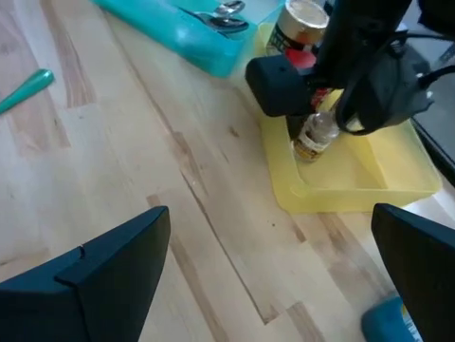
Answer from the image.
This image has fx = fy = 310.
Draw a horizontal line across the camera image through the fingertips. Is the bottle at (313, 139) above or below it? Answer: above
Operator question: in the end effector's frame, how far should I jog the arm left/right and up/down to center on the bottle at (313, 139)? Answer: right 2.3 inches and down 1.4 inches
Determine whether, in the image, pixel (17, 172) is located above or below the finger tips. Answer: above
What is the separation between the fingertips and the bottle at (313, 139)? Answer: 10.2 inches
